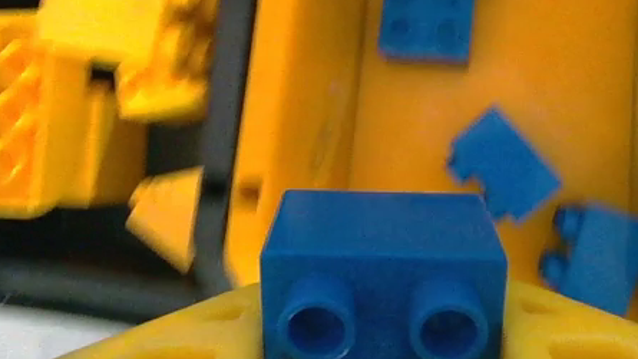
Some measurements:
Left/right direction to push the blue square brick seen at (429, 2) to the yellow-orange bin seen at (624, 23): right.
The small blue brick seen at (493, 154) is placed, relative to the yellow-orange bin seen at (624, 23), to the left in this shot.
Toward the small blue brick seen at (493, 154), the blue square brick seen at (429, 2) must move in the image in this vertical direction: down.
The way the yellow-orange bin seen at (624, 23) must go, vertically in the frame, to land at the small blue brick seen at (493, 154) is down.
